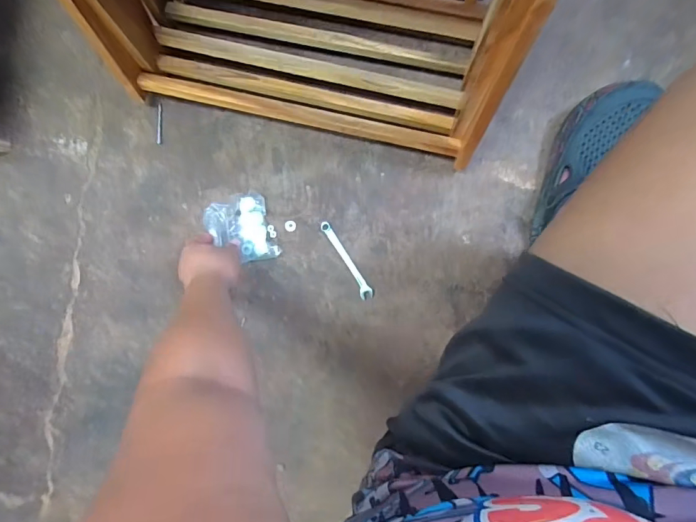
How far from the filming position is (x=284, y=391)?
2.299ft

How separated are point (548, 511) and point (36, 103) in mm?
914

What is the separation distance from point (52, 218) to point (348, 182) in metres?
0.525

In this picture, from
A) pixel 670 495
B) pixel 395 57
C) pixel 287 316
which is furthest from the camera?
pixel 287 316

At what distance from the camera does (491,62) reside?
1.447 ft

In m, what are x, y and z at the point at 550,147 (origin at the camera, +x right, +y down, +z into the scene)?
(0.309, -0.174, 0.637)

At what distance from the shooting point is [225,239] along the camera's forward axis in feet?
2.212

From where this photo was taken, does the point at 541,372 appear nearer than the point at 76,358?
Yes

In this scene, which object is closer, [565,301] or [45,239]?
[565,301]

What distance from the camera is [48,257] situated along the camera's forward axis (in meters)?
0.733

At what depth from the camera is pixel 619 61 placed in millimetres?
623

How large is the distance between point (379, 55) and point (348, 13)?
0.096 m

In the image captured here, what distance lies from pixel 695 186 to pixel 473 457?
200mm

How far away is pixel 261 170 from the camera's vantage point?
69.4cm

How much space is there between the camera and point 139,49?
2.033 ft

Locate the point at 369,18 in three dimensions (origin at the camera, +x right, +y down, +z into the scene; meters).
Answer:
(0.033, -0.375, 0.646)

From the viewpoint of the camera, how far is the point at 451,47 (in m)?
0.647

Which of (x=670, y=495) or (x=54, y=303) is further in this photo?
(x=54, y=303)

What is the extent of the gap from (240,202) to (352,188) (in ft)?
0.601

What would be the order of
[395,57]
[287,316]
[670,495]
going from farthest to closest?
1. [287,316]
2. [395,57]
3. [670,495]

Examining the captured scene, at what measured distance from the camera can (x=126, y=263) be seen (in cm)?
72.7

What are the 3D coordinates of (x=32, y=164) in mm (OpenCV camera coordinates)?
(-551, -168, 728)

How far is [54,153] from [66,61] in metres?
0.153
